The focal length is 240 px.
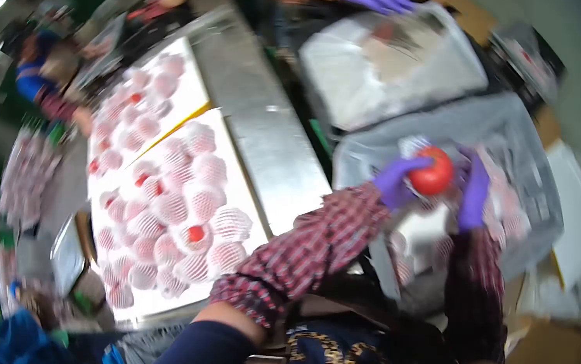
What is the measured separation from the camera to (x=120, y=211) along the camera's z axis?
0.557 m

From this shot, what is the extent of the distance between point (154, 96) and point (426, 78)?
0.820m

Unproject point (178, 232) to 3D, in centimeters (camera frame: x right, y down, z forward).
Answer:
(-25.4, 11.4, 49.4)

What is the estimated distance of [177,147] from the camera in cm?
55.8

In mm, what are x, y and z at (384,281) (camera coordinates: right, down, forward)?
(158, 163, 350)

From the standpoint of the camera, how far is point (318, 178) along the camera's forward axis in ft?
1.770

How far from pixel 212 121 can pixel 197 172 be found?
15.2 cm

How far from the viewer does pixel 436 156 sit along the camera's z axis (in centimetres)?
30.5

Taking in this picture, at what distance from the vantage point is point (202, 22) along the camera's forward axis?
857 mm

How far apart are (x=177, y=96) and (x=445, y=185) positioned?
775 millimetres

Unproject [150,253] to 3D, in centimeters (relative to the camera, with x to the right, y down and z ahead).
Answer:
(-36.8, 18.9, 53.0)

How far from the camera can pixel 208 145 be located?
575 mm

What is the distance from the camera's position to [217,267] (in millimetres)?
446

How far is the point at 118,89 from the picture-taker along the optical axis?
2.468 ft

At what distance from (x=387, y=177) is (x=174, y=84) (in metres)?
0.747

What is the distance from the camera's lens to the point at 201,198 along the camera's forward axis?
19.29 inches
